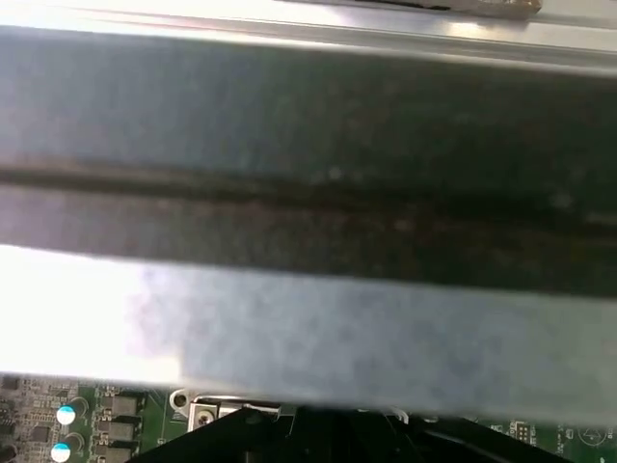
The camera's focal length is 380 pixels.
How far is the point at (x=546, y=448) located from the point at (x=424, y=40)?
[A] 9 centimeters [B] 14 centimeters [C] 20 centimeters

C

How far off is the point at (x=340, y=26) from whoever took this picture?
[A] 20 centimeters [B] 9 centimeters

A

For the log: distance between the point at (x=489, y=49) and the point at (x=340, y=26)?
[A] 4 centimeters [B] 8 centimeters

B

Distance from the point at (x=346, y=22) to the point at (x=536, y=432)?
[A] 22 centimeters [B] 43 centimeters [C] 84 centimeters

A

the point at (x=489, y=49) vs the point at (x=536, y=432), which is further away
[A] the point at (x=536, y=432) [B] the point at (x=489, y=49)

B

